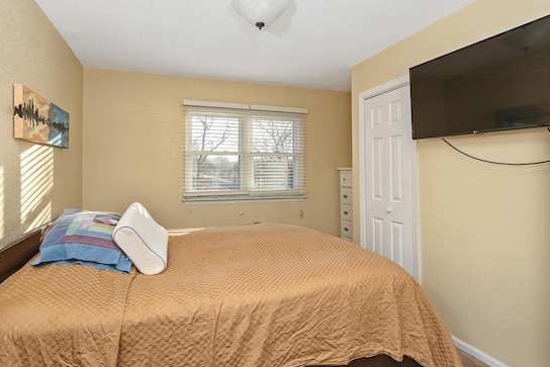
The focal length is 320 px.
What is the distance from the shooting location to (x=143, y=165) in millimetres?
3613

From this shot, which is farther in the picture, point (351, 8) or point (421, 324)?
point (351, 8)

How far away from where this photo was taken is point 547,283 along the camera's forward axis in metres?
1.86

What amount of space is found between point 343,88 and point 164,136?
242 centimetres

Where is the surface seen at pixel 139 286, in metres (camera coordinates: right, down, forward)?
(-0.64, 0.48, 1.52)

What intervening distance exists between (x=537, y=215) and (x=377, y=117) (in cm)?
163

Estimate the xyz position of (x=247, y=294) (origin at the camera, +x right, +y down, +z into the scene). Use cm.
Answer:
(-13, 51, 149)

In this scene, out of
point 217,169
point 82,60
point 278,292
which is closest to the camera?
point 278,292

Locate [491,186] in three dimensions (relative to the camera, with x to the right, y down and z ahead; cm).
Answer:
(144, 2, 215)

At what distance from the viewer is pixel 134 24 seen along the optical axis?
8.10 ft

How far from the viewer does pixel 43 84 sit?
90.2 inches

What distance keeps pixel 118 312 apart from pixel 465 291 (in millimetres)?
2289

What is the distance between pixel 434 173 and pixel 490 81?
2.59 ft

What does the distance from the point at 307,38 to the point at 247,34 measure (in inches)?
20.4

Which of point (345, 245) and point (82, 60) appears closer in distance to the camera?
point (345, 245)

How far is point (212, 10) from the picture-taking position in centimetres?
227

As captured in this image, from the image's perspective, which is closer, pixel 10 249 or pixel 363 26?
pixel 10 249

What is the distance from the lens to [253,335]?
1.44m

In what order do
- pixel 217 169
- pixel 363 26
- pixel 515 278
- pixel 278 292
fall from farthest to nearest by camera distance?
pixel 217 169 → pixel 363 26 → pixel 515 278 → pixel 278 292

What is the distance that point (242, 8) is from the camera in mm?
2035

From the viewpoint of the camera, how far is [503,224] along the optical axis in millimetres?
2090

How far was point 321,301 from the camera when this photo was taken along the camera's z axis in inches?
61.4

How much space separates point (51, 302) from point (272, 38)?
242cm
